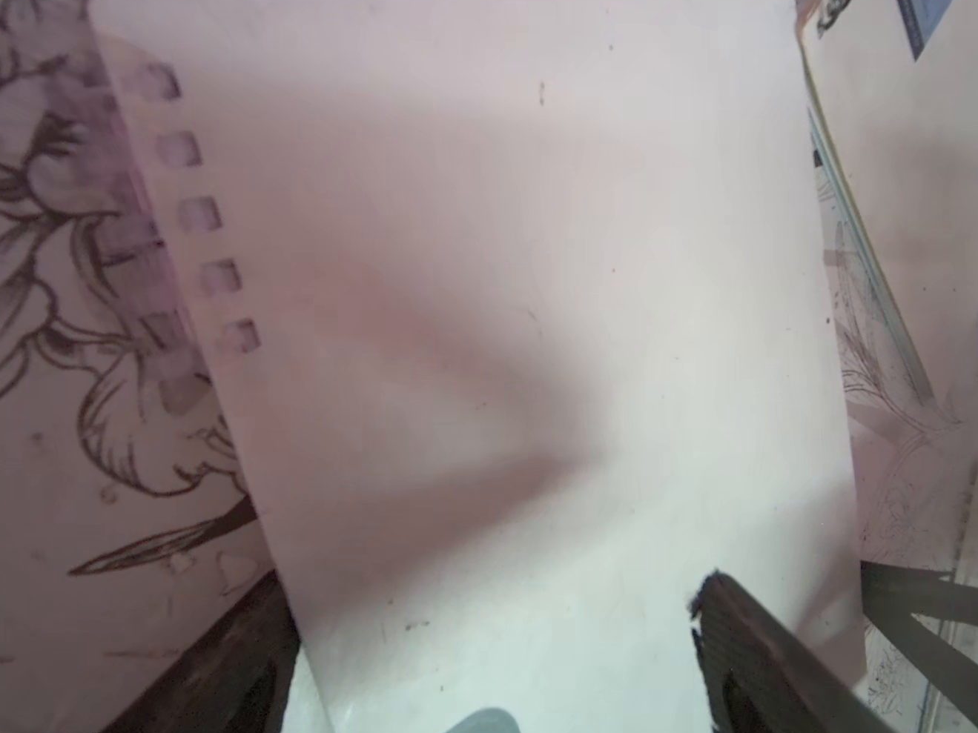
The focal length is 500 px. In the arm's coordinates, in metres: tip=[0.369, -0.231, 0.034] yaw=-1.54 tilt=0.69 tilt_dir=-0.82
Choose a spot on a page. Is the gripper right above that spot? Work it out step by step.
Page: at (509, 307)
Where the gripper would land: (462, 559)
Offset right in the picture: about 0.010 m
Offset up in the picture: about 0.053 m
Picture right, in the arm's axes = (cos(yaw), sin(yaw)) = (cos(-1.54), sin(-1.54)) = (0.031, -1.000)
Picture up, in the arm's axes = (-sin(yaw), cos(yaw)) = (1.000, 0.031)
Move = offset right * picture right + offset up * picture up = 0.010 * (0.031, -1.000) + 0.053 * (1.000, 0.031) = (0.053, -0.008) m
Target = tip + move = (0.369, -0.231) + (0.053, -0.008) = (0.422, -0.239) m
Distance to move = sqrt(0.053^2 + (-0.008)^2) = 0.054 m
Lined up (within 0.02 m)? 0.054 >= 0.02, so no
